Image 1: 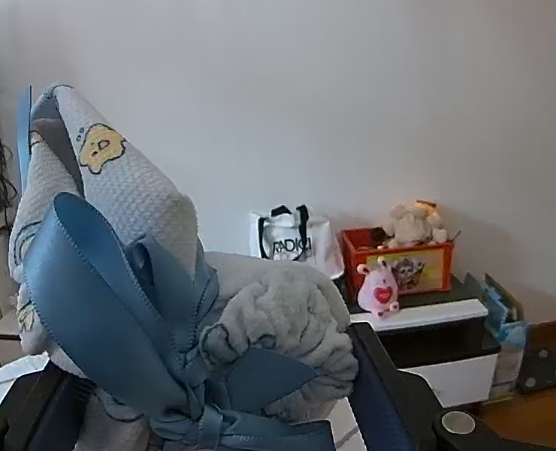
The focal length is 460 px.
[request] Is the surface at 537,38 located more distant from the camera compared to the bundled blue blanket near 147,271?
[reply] Yes
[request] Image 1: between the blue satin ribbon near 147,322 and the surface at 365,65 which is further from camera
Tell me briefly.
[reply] That's the surface at 365,65.
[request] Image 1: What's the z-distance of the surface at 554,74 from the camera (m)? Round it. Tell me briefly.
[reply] 1.5 m or so.
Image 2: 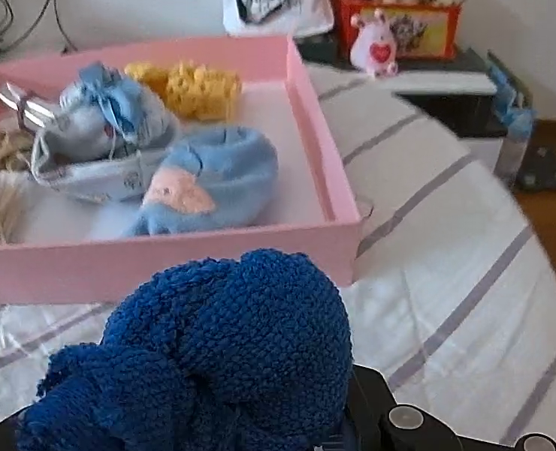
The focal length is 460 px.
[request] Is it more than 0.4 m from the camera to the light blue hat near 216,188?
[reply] No
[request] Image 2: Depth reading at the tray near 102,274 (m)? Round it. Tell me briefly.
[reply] Looks like 0.2 m.
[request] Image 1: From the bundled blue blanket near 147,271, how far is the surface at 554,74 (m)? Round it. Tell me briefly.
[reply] The distance is about 1.8 m.
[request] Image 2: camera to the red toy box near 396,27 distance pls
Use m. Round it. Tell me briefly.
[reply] The red toy box near 396,27 sits about 1.1 m away.
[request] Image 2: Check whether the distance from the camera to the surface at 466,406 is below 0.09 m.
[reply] No
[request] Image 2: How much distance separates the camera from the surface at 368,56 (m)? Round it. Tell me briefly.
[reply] Close to 1.0 m.
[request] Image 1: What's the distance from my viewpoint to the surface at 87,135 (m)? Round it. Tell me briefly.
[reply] Approximately 0.1 m.
